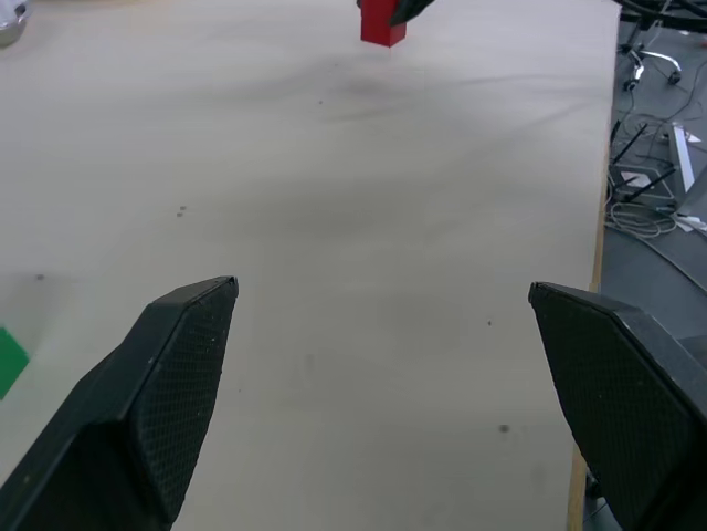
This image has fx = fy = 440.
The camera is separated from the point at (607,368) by 2.9 in.
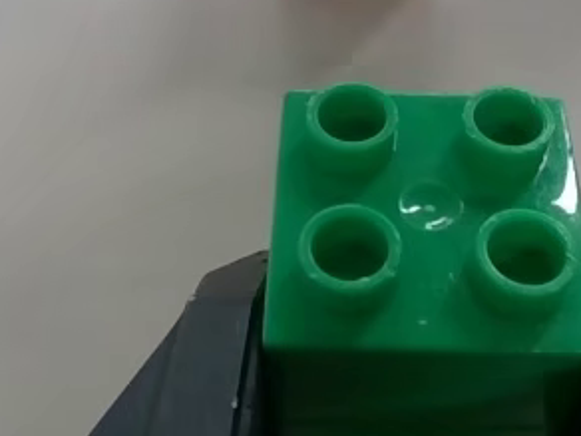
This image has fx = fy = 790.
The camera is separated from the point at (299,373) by 2.9 in.
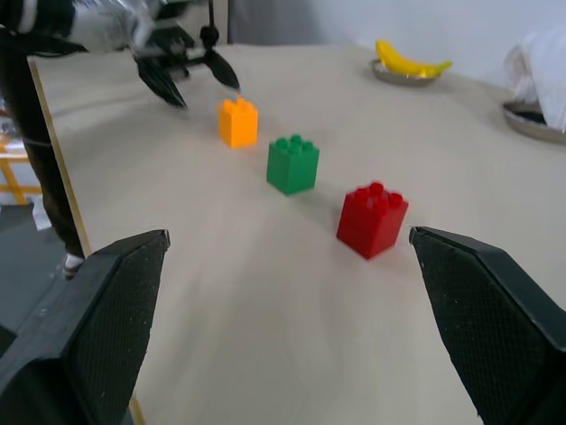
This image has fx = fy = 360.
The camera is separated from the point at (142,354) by 3.2 in.
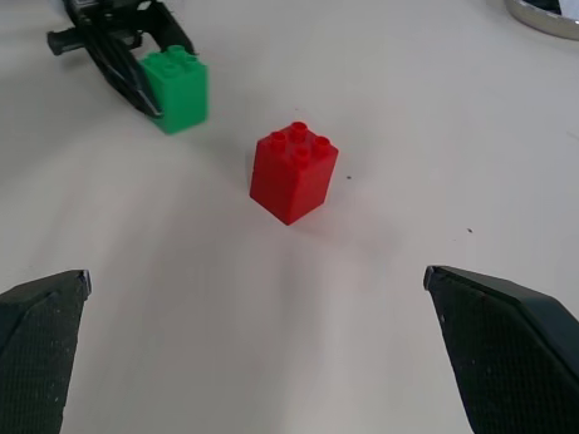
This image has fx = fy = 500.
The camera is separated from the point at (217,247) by 10.1 in.
